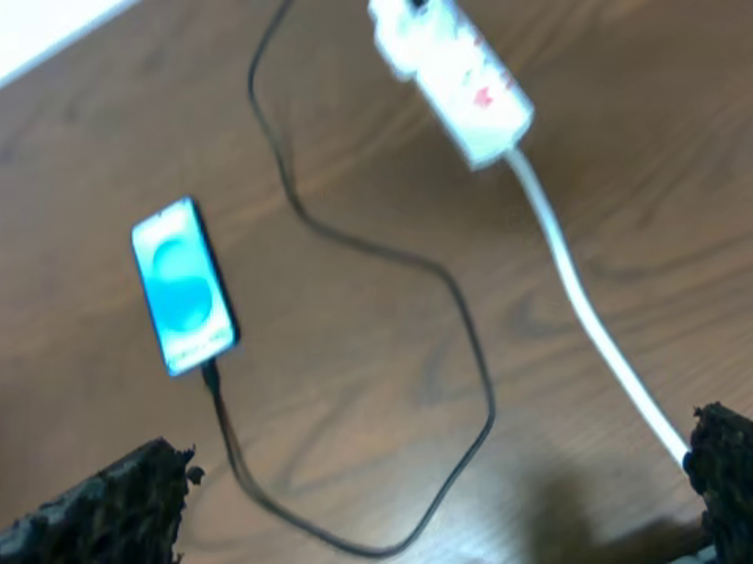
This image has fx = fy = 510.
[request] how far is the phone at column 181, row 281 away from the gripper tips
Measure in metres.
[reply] about 0.441 m
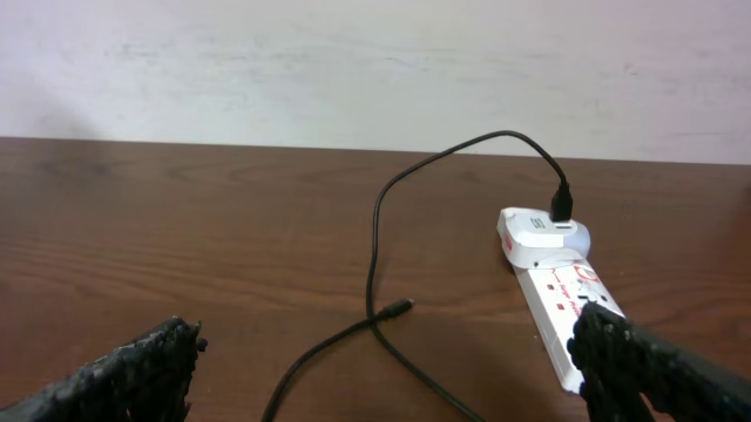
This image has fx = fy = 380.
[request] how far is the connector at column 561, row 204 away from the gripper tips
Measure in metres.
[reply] about 0.288 m
